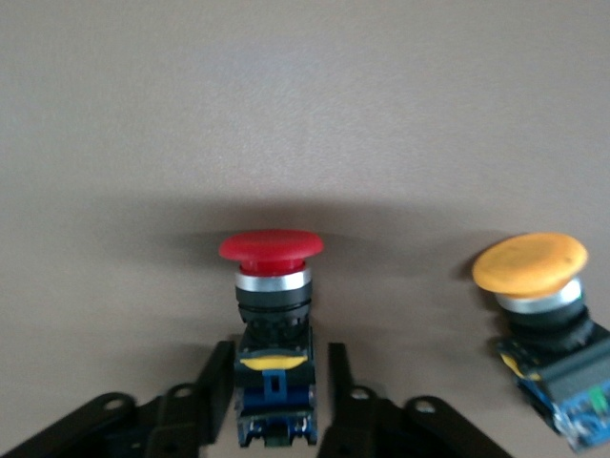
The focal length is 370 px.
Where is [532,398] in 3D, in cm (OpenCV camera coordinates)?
(9.3, 7.0, 15.2)

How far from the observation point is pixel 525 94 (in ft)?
0.49

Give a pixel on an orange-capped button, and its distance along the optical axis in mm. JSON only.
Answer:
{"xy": [530, 262], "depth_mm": 138}

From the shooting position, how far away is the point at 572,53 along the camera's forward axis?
14.8cm

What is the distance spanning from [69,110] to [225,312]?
0.351 ft

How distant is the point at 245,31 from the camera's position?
14.7cm

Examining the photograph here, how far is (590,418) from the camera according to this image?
14.1 cm

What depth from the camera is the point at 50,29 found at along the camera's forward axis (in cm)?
14.7

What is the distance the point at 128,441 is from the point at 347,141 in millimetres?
127

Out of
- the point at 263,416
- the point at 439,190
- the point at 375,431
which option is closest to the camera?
the point at 375,431

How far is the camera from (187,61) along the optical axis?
0.15 meters

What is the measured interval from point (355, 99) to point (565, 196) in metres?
0.10

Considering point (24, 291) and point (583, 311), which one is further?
point (24, 291)

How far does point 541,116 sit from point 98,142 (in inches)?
7.27

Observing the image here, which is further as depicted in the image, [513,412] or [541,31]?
[513,412]

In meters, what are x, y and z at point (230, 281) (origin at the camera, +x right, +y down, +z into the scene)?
(-0.034, 0.022, 0.161)

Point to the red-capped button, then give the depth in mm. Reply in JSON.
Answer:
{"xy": [272, 247], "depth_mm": 133}

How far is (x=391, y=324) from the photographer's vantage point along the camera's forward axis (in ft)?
0.54

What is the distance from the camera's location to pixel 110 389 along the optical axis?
0.17 meters
